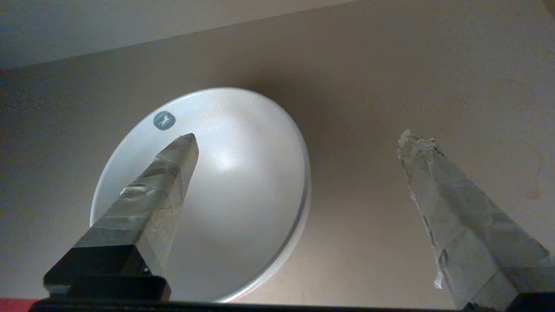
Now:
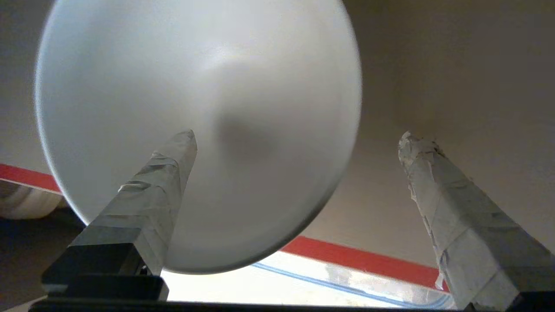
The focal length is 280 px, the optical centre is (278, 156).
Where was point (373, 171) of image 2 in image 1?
[352, 239]
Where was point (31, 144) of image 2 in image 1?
hidden
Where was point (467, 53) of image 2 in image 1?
[397, 140]
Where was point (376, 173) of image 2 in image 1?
[355, 240]
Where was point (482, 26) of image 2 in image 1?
[402, 121]
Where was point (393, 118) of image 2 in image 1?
[357, 195]
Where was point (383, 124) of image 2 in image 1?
[350, 201]
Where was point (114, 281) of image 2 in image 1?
on the gripper
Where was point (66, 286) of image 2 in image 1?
on the gripper
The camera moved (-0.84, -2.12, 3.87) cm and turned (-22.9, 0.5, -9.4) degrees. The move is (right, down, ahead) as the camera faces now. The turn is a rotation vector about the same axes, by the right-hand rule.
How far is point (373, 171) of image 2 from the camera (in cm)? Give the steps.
In image 1: (352, 239)
Lens distortion: small
Corrected for the turn = (352, 239) rotated by (22.9, -0.5, 9.4) degrees = (341, 135)
Parallax in y = 135 - 171 = -36 px
Pixels from centre = 135 - 156 = -21 px
Depth = (focal length · move down - pixels from centre · move ahead) / parallax = (280 · (-2.12) - (-21) · 3.87) / (-36) = (-593.6 - (-81.27)) / (-36) = -512.33 / (-36) = 14.2 cm
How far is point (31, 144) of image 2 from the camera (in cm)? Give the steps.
In image 1: hidden, so can't triangulate
Depth ≈ 18.8 cm
